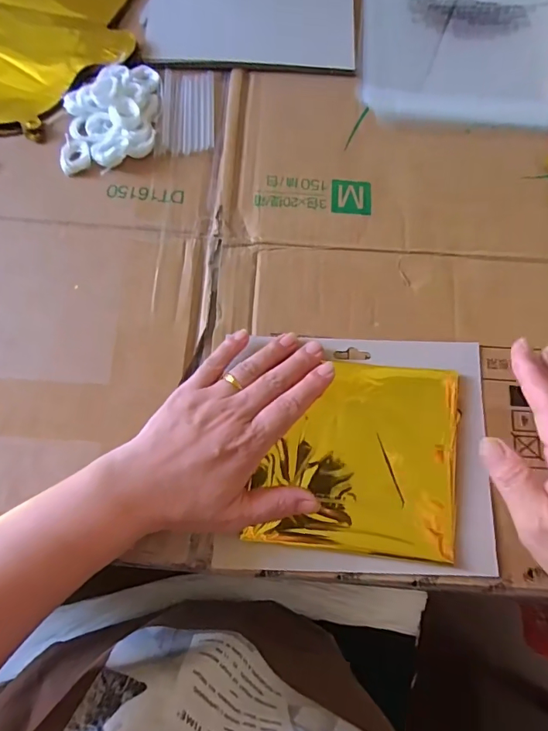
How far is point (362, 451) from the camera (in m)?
0.320
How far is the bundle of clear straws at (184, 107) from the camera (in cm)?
39.7
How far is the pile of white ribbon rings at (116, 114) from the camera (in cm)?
38.0
